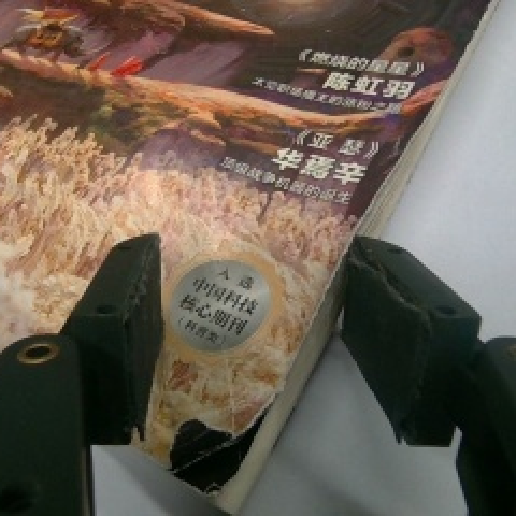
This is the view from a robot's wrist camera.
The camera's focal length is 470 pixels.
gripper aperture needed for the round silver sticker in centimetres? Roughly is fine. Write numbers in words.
two centimetres

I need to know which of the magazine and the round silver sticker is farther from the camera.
the magazine

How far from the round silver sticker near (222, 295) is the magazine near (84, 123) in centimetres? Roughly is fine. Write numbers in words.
seven centimetres

